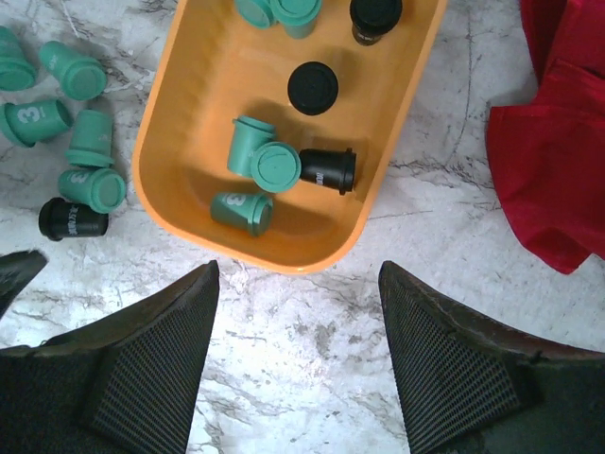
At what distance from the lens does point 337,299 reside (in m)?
0.320

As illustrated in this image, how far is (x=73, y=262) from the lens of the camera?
326mm

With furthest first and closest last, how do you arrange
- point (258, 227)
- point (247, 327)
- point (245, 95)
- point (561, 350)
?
point (247, 327) → point (245, 95) → point (258, 227) → point (561, 350)

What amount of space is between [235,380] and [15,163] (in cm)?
27.1

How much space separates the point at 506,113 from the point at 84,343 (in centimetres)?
31.3

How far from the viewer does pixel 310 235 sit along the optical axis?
307mm

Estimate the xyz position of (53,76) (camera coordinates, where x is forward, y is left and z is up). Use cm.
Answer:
(29.0, 19.8, 12.1)

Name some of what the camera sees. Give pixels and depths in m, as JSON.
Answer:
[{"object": "red cloth", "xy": [553, 142], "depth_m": 0.279}, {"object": "storage basket", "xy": [284, 253], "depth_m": 0.273}]

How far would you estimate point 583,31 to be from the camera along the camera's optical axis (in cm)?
24.9

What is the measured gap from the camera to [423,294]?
0.348 feet

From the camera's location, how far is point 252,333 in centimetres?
32.5

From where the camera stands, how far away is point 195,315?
11.5cm

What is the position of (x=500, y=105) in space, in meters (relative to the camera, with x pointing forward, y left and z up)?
(0.300, -0.160, 0.101)

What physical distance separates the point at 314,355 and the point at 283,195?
0.465 feet

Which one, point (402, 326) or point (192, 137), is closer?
point (402, 326)

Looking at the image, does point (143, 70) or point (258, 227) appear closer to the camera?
point (258, 227)

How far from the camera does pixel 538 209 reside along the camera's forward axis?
0.269m
